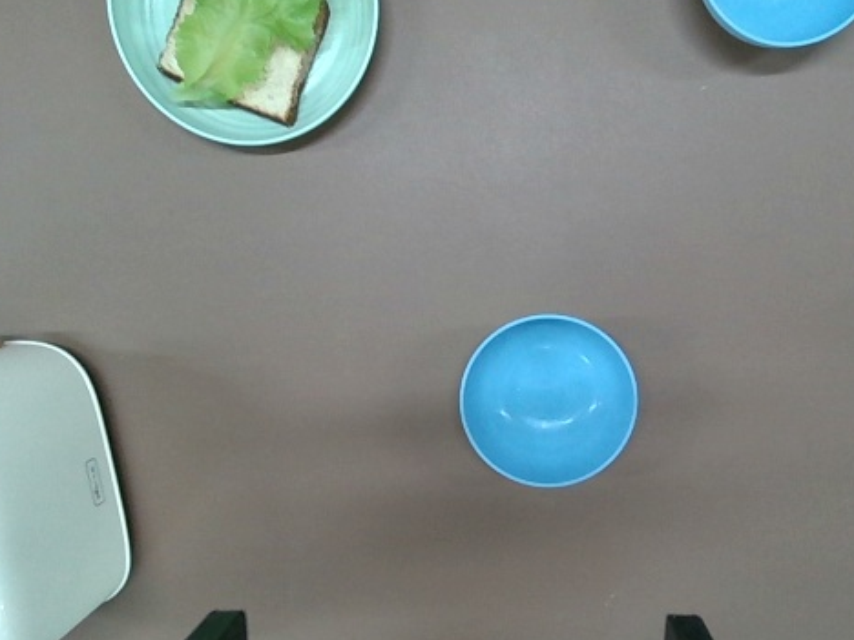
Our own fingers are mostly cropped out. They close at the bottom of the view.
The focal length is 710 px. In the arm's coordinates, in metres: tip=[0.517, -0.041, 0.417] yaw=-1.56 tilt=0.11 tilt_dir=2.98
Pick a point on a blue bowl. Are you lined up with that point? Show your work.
Blue bowl: pixel (548, 383)
Spot straight below the gripper: (500, 342)
Gap right in the image ≈ 0.038 m
Gap up in the image ≈ -0.035 m
Image right, in the arm's axes = (cos(yaw), sin(yaw)) = (cos(-1.56), sin(-1.56)) = (0.011, -1.000)
Image up, in the arm's axes = (-sin(yaw), cos(yaw)) = (1.000, 0.011)
Move = gap right * image right + gap up * image up = 0.038 * (0.011, -1.000) + (-0.035) * (1.000, 0.011) = (-0.035, -0.038) m
Goal = tip + move = (0.517, -0.041) + (-0.035, -0.038) = (0.482, -0.079) m
Length of the move = sqrt((-0.035)^2 + (-0.038)^2) = 0.052 m
Lined up (within 0.02 m)? 0.052 >= 0.02, so no
